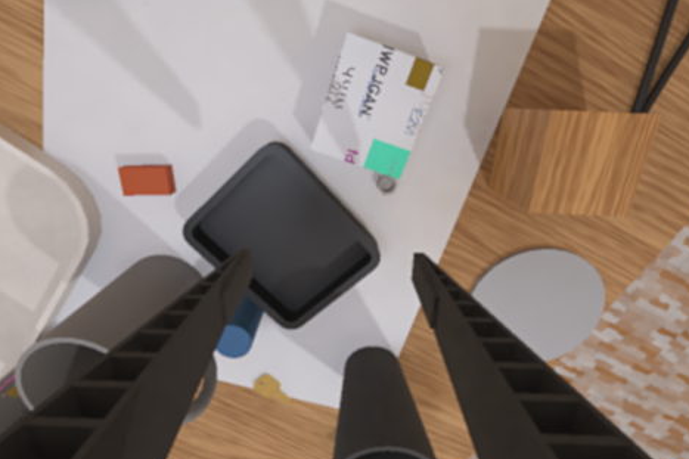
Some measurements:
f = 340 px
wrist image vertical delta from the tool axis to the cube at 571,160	Up by 5 cm.
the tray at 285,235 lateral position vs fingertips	Left by 4 cm.
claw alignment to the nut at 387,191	Right by 4 cm, then up by 2 cm.
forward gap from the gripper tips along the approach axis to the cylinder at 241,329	4 cm.
